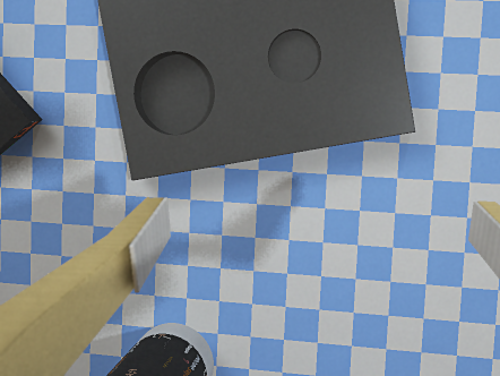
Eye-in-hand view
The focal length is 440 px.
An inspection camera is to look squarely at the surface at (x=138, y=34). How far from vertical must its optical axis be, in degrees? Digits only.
0
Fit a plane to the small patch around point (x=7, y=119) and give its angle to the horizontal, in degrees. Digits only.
11
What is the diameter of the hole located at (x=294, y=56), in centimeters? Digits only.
2.9
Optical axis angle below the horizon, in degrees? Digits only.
78
